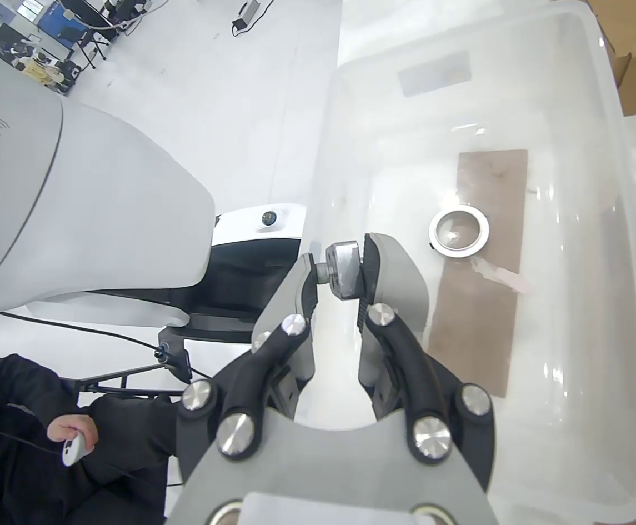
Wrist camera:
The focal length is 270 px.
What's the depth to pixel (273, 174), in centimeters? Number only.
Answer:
139.4
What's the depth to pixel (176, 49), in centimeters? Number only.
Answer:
229.3
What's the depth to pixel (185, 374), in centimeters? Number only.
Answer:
84.2
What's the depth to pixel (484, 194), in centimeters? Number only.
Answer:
23.7
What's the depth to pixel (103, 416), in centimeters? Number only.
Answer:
70.4
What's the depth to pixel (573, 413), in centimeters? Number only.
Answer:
17.1
